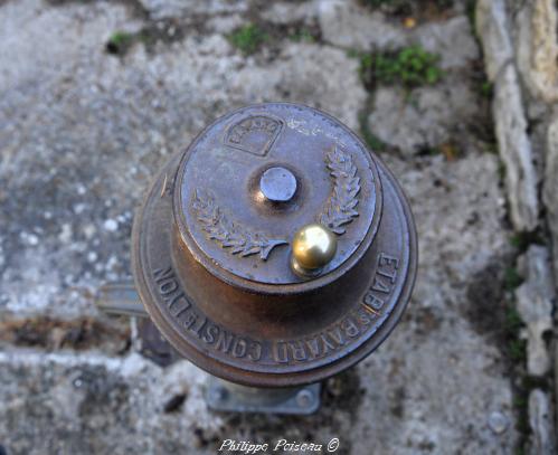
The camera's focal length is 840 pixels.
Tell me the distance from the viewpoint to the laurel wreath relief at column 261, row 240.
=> roughly 670mm
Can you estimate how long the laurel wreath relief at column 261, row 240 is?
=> roughly 128mm
